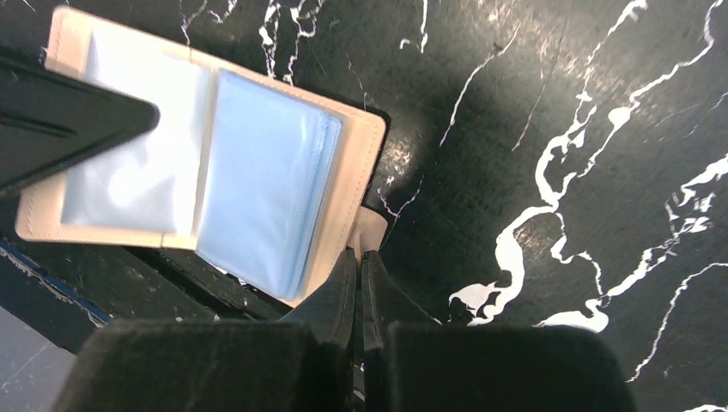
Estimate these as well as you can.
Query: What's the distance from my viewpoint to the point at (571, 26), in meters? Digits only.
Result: 0.14
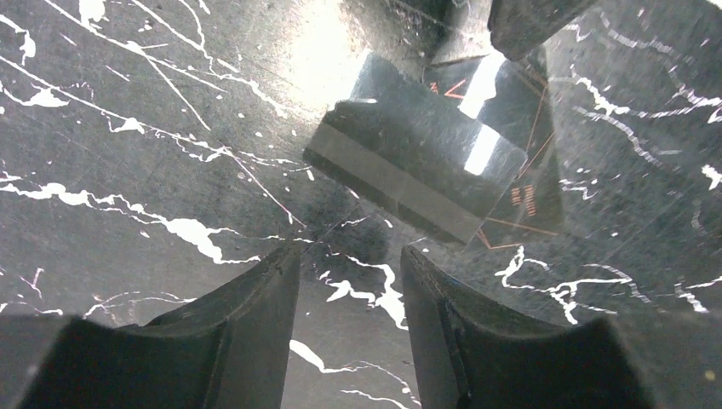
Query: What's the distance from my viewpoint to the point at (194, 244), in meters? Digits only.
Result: 0.17
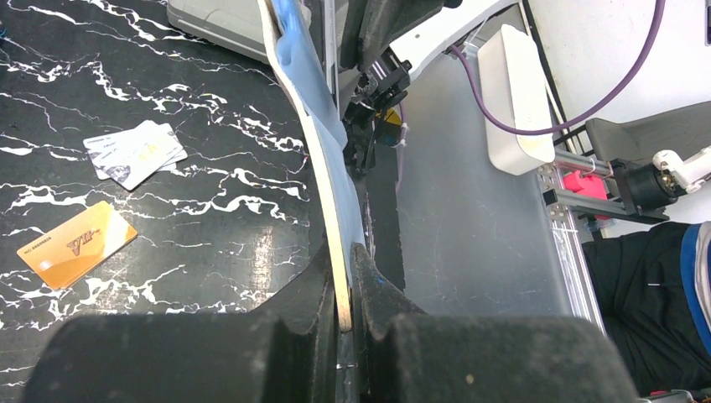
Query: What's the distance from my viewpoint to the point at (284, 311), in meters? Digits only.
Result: 0.08
